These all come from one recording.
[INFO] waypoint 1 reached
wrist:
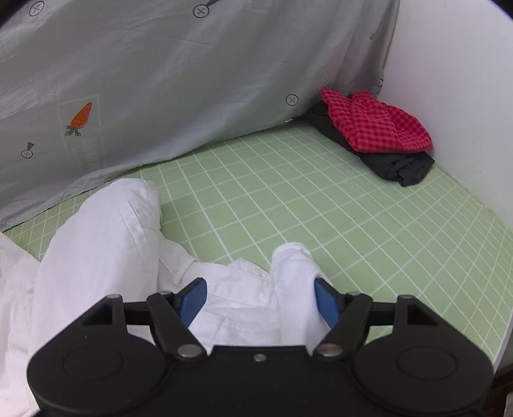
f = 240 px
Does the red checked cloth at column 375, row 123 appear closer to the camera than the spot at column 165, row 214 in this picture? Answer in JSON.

{"estimate": false}

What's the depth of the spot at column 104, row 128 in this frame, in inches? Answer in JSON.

{"estimate_in": 13.3}

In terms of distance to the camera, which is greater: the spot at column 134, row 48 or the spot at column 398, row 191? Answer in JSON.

{"estimate": "spot at column 398, row 191"}

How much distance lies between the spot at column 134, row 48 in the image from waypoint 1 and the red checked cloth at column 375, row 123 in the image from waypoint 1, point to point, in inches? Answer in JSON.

{"estimate_in": 18.4}

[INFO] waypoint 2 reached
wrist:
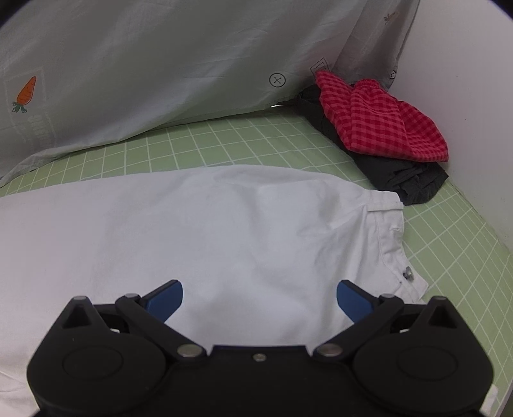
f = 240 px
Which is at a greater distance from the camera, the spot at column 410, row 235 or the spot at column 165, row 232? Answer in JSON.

{"estimate": "spot at column 410, row 235"}

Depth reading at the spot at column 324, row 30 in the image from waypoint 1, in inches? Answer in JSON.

{"estimate_in": 14.8}

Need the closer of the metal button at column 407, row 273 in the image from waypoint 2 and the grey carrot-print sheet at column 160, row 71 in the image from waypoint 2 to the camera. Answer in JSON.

{"estimate": "metal button"}

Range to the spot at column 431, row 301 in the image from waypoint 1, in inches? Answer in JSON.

{"estimate_in": 10.0}

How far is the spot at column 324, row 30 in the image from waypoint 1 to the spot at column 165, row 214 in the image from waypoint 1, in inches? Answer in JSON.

{"estimate_in": 19.0}

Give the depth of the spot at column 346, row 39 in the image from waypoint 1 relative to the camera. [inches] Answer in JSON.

{"estimate_in": 16.0}

